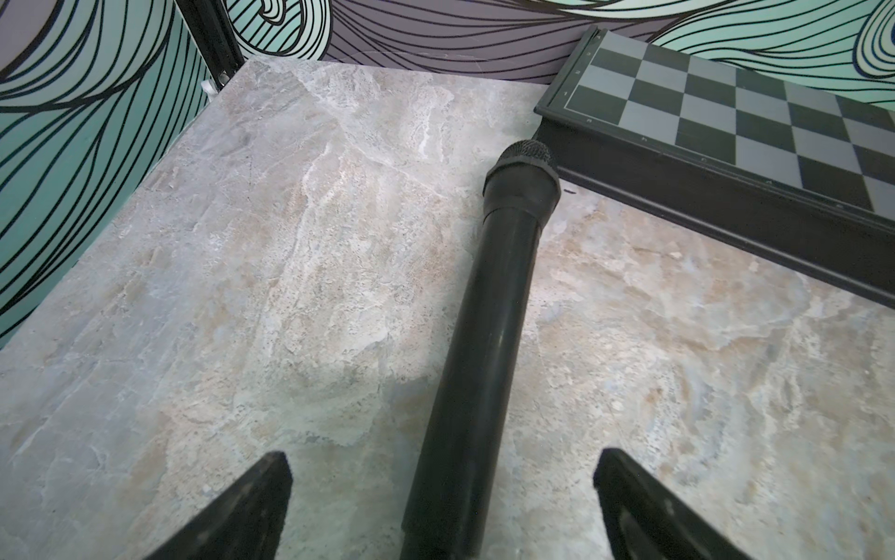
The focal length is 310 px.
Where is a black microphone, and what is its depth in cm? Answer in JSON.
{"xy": [504, 272], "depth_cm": 16.4}
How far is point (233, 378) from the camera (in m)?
0.164
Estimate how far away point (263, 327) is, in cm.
18.0
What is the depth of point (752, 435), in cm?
16.0
